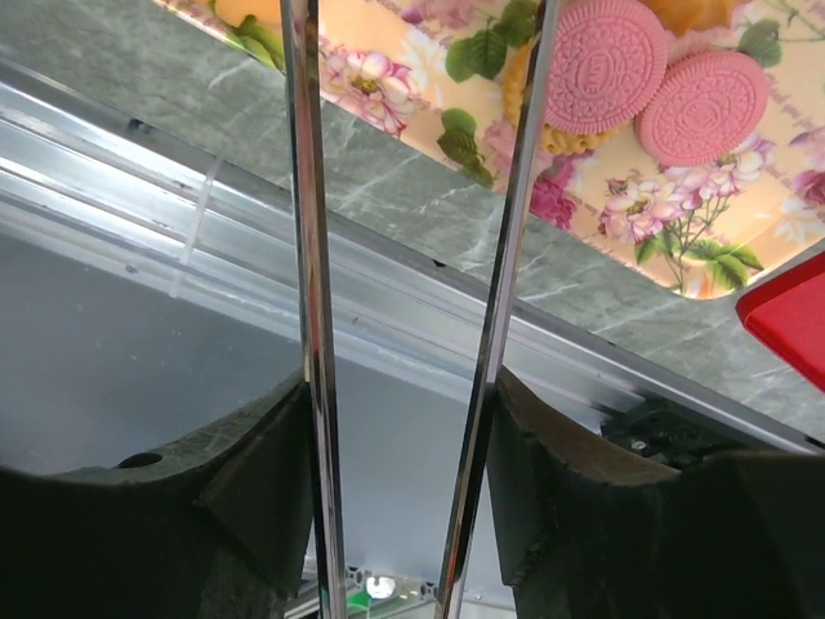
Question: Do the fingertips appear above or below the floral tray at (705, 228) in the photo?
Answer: In the photo, the fingertips are below the floral tray at (705, 228).

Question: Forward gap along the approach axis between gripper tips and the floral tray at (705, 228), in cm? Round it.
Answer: Still 10 centimeters.

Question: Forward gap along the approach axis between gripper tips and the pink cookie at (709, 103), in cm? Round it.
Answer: Still 9 centimeters.

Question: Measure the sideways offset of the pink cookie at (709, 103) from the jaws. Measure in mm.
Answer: 110 millimeters right.

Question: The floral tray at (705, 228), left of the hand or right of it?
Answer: Right, I think.

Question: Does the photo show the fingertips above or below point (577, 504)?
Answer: In the photo, the fingertips are above point (577, 504).

